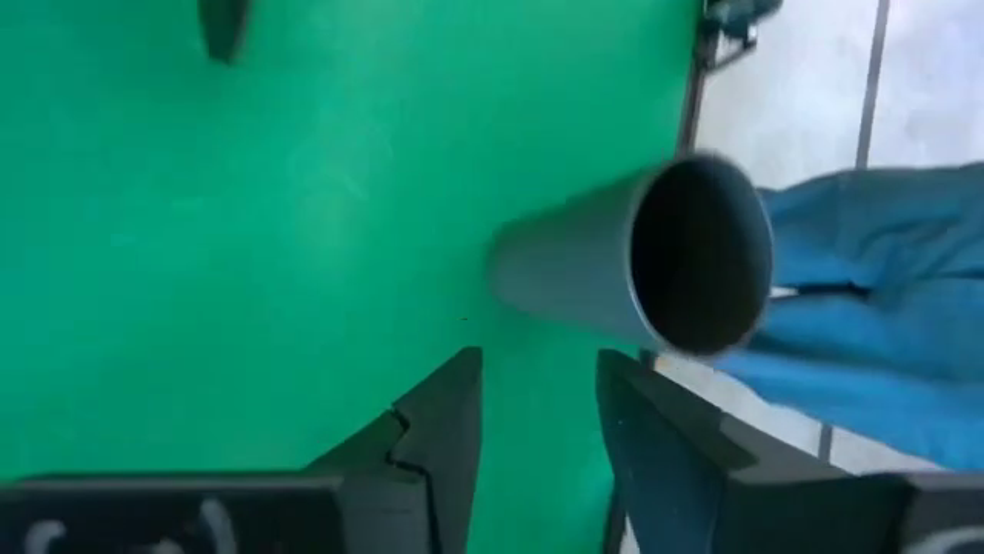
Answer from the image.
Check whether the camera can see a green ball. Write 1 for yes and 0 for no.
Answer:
0
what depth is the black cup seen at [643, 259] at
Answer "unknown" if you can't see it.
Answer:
Around 25.9 centimeters
